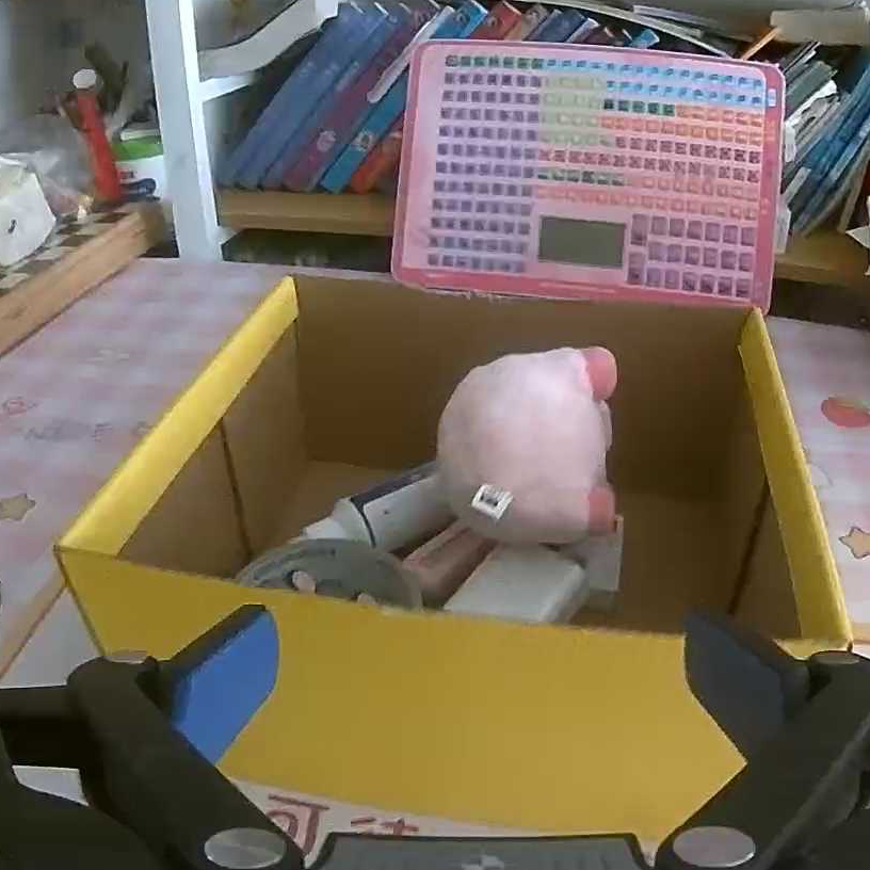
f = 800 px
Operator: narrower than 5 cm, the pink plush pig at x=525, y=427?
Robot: no
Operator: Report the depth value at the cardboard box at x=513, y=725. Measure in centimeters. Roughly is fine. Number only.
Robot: 23
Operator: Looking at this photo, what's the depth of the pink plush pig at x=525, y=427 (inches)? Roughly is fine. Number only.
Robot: 12
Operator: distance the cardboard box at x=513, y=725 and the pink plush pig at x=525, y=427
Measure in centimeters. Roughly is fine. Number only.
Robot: 12
